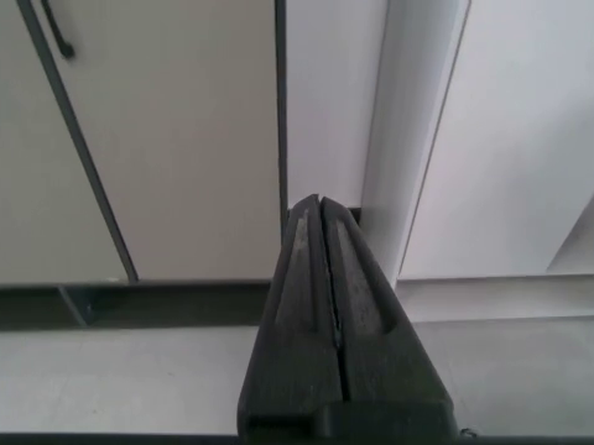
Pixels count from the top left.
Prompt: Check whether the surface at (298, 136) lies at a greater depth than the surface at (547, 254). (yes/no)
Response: Yes.

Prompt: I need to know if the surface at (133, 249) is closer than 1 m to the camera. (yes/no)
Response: Yes.

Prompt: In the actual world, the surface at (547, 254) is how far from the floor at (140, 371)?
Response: About 0.685 m.

